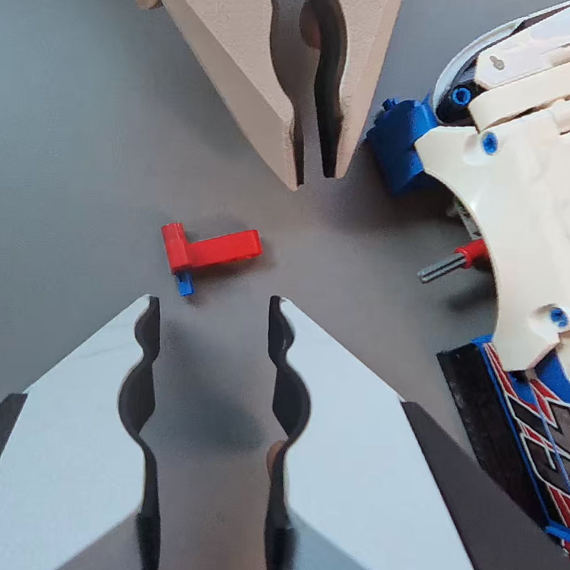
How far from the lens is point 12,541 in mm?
58

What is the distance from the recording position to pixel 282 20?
18.2 centimetres

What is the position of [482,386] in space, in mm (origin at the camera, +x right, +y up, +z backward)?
(64, -36, -167)

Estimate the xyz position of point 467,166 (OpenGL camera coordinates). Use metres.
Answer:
(0.047, 0.030, -0.140)

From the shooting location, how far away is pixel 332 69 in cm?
13.7

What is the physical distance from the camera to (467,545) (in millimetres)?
67

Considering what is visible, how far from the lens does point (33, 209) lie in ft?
0.508

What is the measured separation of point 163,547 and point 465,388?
4.49 inches

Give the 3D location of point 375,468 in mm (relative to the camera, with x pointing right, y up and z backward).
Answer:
(14, -31, -78)

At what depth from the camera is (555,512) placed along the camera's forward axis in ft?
0.513

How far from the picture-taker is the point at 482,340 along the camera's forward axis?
0.549ft

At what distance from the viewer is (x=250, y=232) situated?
6.28 inches

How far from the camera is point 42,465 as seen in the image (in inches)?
2.75
